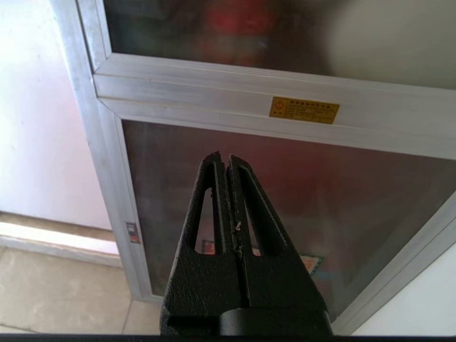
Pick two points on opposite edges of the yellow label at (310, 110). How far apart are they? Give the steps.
True size: about 8.5 cm
Endpoints: (270, 106), (336, 114)
Apparent size = sqrt((336 - 270)^2 + (114 - 106)^2) = 66 px
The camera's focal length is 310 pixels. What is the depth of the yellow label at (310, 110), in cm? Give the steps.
Distance from the camera = focal length * true size / apparent size = 310 * 8.5 / 66 = 39.9 cm
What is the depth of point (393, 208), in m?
0.492
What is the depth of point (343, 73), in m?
0.367
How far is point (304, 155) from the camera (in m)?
0.454
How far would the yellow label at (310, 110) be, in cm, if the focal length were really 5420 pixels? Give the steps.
Distance from the camera = focal length * true size / apparent size = 5420 * 8.5 / 66 = 698.0 cm
